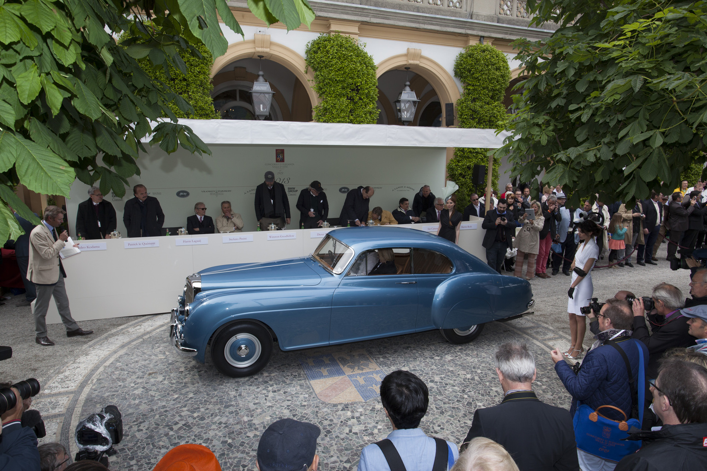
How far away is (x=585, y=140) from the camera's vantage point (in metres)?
4.23

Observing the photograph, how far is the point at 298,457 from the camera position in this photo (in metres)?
1.72

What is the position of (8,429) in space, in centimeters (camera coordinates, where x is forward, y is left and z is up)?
(227, 189, -106)

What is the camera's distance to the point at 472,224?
30.4 ft

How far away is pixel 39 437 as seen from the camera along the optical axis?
2758mm

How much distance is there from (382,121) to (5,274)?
13.6 metres

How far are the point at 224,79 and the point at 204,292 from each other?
13006mm

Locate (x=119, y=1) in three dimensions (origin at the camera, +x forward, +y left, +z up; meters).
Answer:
(2.81, 1.59, 1.59)

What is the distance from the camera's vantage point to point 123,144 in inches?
95.5

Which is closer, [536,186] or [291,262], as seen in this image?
[536,186]

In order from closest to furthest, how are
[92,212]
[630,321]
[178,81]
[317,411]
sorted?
[630,321] → [317,411] → [92,212] → [178,81]

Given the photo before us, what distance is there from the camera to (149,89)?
9.45ft

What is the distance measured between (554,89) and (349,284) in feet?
10.4

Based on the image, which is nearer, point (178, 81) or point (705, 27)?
point (705, 27)

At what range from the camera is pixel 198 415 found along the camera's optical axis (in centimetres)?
404

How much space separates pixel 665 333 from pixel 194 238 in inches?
254

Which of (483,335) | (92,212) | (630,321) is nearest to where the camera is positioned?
(630,321)

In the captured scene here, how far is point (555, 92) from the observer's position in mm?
4461

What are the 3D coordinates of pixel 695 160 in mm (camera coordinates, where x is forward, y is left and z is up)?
(4617, -3814, 839)

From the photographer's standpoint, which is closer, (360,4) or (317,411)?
(317,411)

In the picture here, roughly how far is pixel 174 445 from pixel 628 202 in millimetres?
4771

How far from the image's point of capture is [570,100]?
4.48m

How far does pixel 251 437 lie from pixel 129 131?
2754 mm
